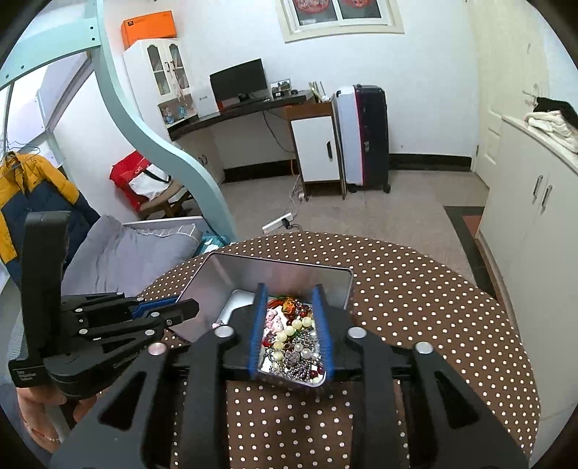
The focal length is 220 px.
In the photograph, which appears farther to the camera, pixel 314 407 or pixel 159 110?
pixel 159 110

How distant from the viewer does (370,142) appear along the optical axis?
1.330m

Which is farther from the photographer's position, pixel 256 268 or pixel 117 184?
pixel 117 184

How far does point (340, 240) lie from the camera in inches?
11.27

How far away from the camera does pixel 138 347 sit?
9.2cm

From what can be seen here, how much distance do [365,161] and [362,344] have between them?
155.9 cm

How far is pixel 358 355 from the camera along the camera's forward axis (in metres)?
0.066

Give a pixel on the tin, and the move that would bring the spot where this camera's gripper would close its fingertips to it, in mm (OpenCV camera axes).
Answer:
(275, 271), offset (-13, -5, 71)

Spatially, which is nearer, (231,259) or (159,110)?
(231,259)

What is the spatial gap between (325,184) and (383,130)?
0.663 metres

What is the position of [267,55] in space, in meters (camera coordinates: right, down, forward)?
(-0.185, -1.547, 1.449)

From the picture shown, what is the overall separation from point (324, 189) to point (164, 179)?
1251 millimetres

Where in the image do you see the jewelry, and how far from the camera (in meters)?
(293, 339), 0.185 meters

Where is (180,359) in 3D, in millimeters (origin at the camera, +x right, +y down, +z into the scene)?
(-40, 45, 65)

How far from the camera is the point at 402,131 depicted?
5.421 feet

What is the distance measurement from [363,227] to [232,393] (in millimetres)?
1284

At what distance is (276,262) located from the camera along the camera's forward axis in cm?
19.1

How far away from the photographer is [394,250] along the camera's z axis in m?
0.251

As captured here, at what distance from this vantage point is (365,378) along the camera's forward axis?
52 mm
